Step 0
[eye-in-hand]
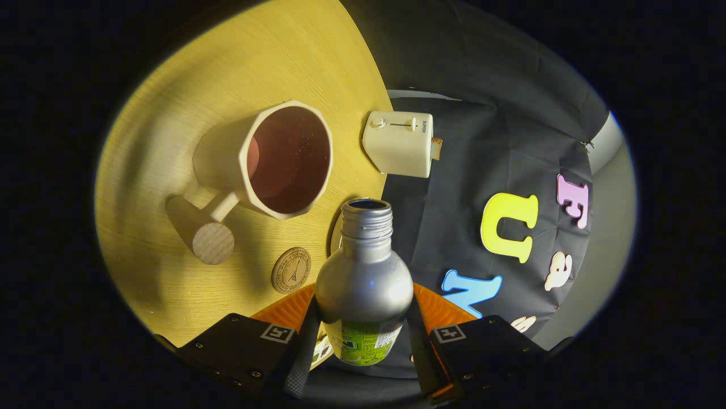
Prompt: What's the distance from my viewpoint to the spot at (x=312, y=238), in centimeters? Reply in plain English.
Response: Close to 29.1 centimetres.

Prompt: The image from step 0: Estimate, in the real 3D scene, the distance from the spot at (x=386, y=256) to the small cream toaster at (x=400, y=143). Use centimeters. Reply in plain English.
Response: About 32.6 centimetres apart.

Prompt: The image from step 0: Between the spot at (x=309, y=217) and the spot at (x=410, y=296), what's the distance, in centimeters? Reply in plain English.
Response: It's about 21.3 centimetres.

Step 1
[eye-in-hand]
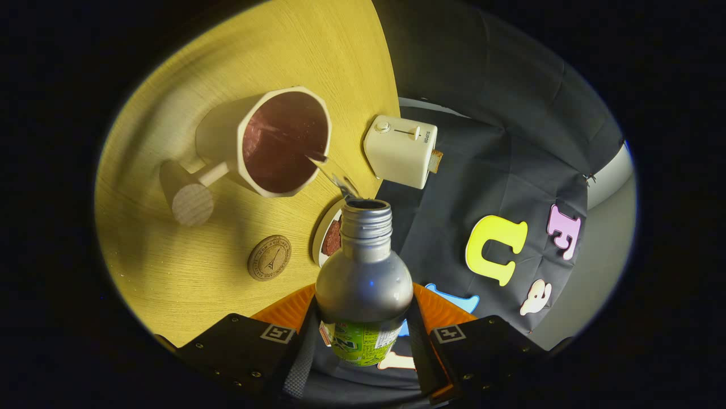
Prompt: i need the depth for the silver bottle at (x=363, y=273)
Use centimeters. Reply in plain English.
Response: Depth: 9.5 centimetres.

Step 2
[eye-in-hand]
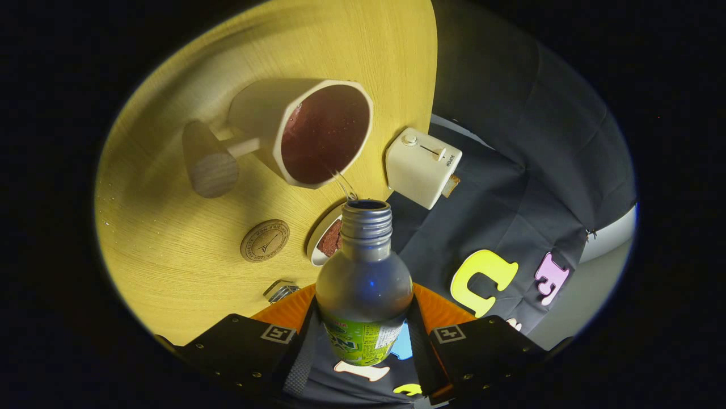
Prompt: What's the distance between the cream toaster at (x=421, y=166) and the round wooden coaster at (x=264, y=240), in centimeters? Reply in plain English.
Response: Estimated: 33.5 centimetres.

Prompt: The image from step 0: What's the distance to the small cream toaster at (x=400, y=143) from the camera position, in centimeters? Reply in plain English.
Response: The small cream toaster at (x=400, y=143) sits about 35.9 centimetres away.

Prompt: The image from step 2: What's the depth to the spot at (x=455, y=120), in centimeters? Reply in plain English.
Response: 76.7 centimetres or so.

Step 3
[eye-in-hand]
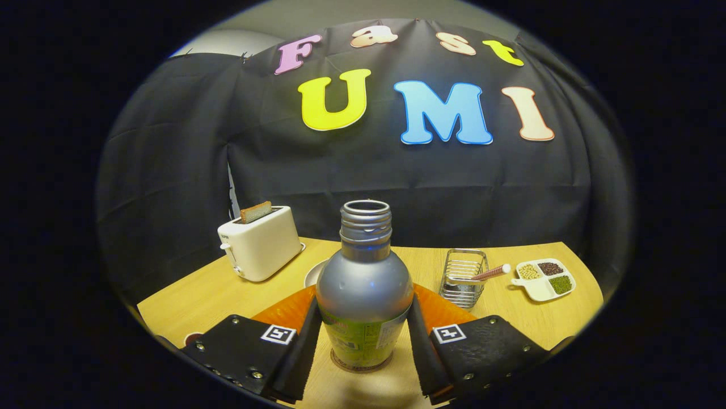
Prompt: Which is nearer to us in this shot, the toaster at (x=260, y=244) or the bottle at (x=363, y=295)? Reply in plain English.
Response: The closer one is the bottle.

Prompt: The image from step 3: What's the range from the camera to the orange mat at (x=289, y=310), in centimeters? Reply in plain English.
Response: Roughly 9.4 centimetres.

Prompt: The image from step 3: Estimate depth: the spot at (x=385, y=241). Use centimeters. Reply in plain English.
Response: That's 9.9 centimetres.

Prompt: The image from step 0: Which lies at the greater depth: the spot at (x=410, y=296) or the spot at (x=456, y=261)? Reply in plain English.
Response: the spot at (x=456, y=261)

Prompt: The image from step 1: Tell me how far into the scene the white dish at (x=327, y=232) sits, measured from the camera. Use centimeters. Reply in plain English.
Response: 34.8 centimetres or so.

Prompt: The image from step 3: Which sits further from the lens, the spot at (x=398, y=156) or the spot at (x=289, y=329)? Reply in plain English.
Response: The spot at (x=398, y=156), by depth.

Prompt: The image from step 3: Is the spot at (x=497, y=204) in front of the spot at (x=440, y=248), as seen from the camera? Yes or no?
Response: yes

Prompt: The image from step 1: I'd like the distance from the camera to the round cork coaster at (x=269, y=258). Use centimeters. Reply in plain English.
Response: Its depth is about 23.9 centimetres.

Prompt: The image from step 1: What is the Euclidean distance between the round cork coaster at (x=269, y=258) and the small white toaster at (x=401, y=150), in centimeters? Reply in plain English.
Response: ~33.5 centimetres

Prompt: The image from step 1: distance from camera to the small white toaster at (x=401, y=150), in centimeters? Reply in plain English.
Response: 36.8 centimetres from the camera.

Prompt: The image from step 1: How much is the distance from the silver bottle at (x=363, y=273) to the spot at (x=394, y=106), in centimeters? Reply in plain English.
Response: roughly 59.6 centimetres

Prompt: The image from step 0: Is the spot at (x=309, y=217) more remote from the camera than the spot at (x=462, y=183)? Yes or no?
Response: no

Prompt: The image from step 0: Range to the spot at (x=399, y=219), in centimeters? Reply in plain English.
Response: That's 70.8 centimetres.

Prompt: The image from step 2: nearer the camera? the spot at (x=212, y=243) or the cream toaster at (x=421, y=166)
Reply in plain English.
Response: The spot at (x=212, y=243) is closest.

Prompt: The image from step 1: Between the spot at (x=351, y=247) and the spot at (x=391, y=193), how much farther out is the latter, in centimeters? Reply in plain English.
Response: About 63.9 centimetres.

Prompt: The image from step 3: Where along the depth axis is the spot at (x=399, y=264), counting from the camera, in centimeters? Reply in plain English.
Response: I'd estimate 10.6 centimetres.

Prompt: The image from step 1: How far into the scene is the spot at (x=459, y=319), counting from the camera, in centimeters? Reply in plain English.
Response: About 8.0 centimetres from the camera.

